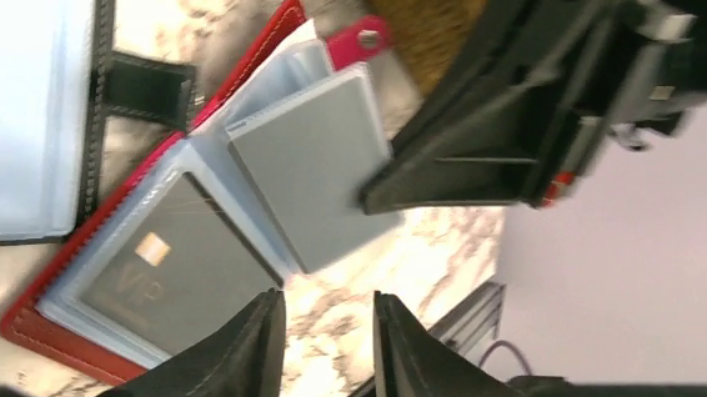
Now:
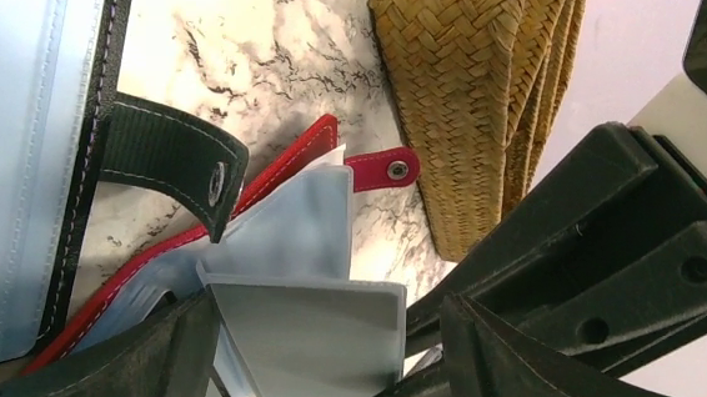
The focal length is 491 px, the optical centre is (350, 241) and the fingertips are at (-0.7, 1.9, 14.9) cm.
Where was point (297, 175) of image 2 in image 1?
[272, 57]
